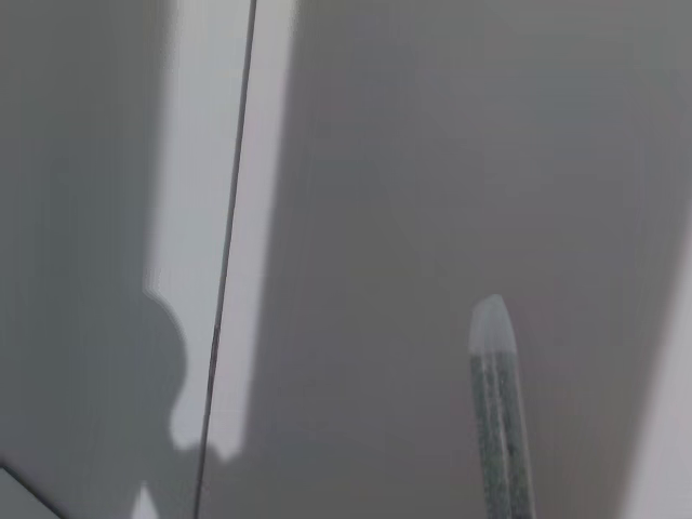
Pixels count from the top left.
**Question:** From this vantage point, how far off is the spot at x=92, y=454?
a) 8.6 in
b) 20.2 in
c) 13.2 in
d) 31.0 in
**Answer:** b) 20.2 in

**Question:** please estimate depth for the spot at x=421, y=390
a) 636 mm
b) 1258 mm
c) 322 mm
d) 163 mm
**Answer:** c) 322 mm

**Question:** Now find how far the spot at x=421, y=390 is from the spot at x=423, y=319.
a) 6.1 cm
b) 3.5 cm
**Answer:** b) 3.5 cm

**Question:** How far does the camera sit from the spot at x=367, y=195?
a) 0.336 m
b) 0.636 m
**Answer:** a) 0.336 m

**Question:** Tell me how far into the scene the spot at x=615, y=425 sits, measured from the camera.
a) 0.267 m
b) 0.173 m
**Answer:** a) 0.267 m

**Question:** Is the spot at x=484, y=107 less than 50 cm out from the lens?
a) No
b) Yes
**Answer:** b) Yes

